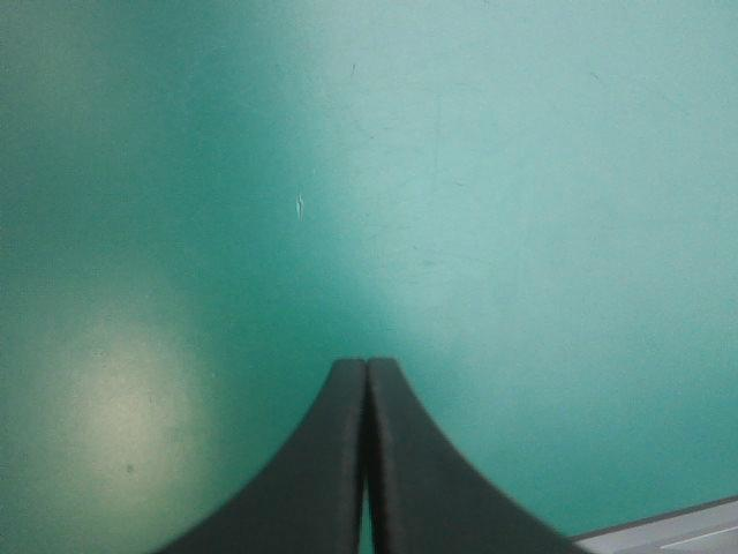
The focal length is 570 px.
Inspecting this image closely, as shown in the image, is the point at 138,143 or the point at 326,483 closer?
the point at 326,483

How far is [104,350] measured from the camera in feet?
0.83

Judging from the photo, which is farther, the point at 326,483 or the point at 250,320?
the point at 250,320

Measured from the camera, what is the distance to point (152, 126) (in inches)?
10.37

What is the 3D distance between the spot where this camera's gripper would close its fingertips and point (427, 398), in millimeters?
141

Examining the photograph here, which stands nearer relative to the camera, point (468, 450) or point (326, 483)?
point (326, 483)

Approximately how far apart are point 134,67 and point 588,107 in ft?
0.69

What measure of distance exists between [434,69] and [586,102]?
72 millimetres

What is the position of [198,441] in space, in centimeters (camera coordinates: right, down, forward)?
(-7.2, 8.4, 25.0)

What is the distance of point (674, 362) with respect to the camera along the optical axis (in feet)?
0.84

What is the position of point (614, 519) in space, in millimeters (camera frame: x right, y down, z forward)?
(108, 118, 250)

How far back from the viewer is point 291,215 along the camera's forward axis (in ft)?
0.85

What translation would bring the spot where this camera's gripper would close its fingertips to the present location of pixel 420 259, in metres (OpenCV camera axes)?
(0.024, -0.027, 0.139)

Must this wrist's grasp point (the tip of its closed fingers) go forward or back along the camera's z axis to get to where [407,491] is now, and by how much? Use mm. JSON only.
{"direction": "back", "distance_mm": 49}

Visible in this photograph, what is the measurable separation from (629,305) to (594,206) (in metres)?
0.05

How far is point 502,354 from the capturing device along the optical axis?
25.5cm

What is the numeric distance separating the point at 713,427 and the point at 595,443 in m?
0.05

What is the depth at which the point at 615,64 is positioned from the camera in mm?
267

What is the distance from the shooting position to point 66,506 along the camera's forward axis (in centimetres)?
24.8

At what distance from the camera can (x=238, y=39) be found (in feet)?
0.88

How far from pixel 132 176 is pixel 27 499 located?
5.79 inches

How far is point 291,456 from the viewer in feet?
0.26

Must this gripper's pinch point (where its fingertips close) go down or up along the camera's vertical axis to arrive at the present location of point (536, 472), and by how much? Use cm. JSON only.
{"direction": "down", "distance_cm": 6.7}

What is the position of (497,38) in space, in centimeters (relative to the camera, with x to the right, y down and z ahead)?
(6.2, -9.8, 26.8)

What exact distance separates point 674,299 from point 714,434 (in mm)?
61
